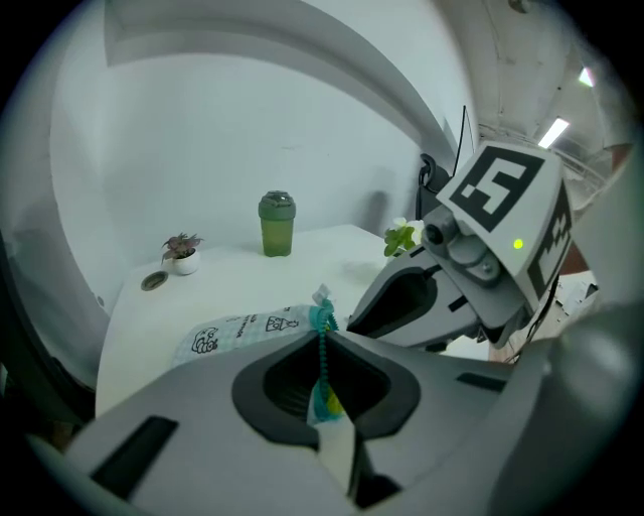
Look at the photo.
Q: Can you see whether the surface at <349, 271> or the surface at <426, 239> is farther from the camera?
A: The surface at <349, 271> is more distant.
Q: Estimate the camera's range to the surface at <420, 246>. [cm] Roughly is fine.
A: I'd estimate 13 cm.
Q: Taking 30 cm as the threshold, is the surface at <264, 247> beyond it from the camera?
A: Yes
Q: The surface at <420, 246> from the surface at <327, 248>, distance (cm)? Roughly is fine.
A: About 33 cm.
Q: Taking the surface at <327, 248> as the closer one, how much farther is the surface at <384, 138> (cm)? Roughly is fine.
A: Depth difference is 21 cm.
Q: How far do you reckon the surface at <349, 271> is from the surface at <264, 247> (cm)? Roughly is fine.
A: I get 22 cm.
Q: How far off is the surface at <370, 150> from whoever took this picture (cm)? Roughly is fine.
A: Around 65 cm.
